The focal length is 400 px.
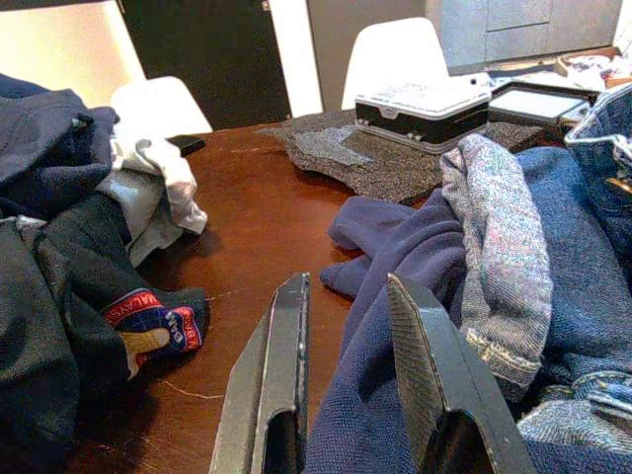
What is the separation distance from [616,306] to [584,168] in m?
0.07

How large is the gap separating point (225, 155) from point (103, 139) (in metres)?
0.29

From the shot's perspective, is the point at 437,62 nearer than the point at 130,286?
No

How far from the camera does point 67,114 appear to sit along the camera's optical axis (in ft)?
0.88

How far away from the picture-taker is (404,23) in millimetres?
1067

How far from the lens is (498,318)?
0.14 m

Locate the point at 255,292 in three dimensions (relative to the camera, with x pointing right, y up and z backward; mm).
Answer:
(-45, -45, -299)

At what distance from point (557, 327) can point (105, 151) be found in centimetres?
28.4

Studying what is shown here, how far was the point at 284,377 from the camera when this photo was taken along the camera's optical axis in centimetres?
7.1

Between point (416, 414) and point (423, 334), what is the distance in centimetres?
1.6

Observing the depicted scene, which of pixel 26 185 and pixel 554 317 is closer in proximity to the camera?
pixel 554 317

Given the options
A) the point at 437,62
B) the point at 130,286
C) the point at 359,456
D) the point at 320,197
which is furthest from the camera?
the point at 437,62

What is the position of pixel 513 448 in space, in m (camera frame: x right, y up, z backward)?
(0.030, -0.033, -0.061)

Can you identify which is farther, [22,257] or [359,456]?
[22,257]

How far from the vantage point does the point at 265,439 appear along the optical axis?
0.06m

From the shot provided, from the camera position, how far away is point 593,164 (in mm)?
182

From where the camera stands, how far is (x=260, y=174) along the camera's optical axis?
1.601 ft

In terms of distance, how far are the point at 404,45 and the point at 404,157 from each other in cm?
79.2

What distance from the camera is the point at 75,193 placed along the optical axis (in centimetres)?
24.8

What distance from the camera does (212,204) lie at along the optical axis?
437 millimetres

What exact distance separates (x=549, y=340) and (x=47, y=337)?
0.665 feet

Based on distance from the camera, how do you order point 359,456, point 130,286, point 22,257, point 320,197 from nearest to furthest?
point 359,456 → point 22,257 → point 130,286 → point 320,197

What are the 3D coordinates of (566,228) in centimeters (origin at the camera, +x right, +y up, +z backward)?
(11.6, 0.1, -18.5)
